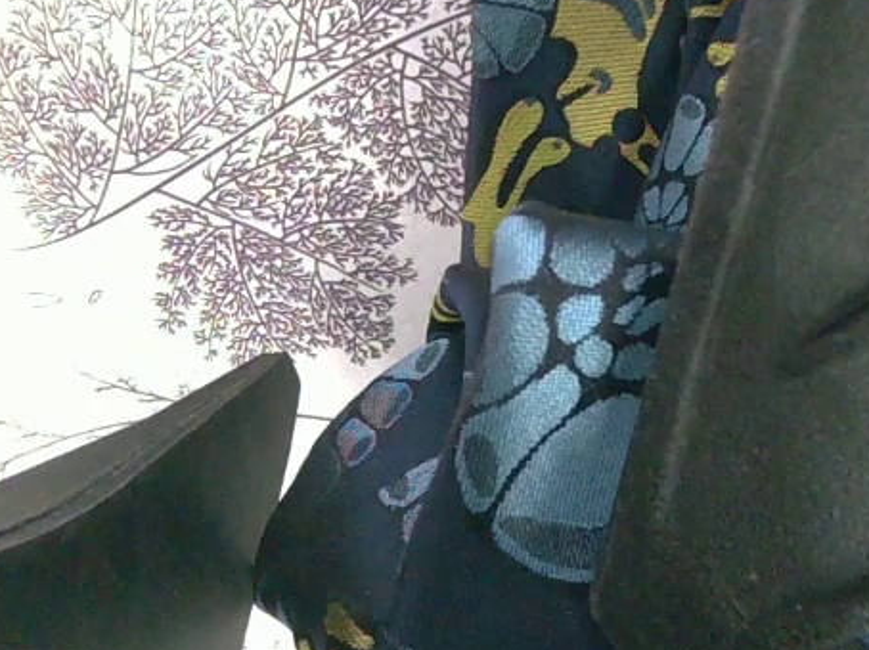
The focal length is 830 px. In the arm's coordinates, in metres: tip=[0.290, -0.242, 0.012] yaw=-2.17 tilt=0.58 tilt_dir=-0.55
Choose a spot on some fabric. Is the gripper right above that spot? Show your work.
Fabric: at (431, 543)
Spot straight below the gripper: (533, 374)
Error right in the picture ≈ -0.008 m
Error up in the picture ≈ 0.008 m (measured parallel to the ground, though from here the point appears below the landing spot)
Picture right, in the arm's axes = (cos(yaw), sin(yaw)) = (cos(-2.17), sin(-2.17)) = (-0.564, -0.826)
Picture up, in the arm's axes = (-sin(yaw), cos(yaw)) = (0.826, -0.564)
Move = error right * picture right + error up * picture up = -0.008 * (-0.564, -0.826) + 0.008 * (0.826, -0.564) = (0.011, 0.002) m
New position = tip + move = (0.290, -0.242) + (0.011, 0.002) = (0.301, -0.240) m
Distance to move = sqrt(0.011^2 + 0.002^2) = 0.011 m
Lined up (within 0.02 m)? 0.011 < 0.02, so yes
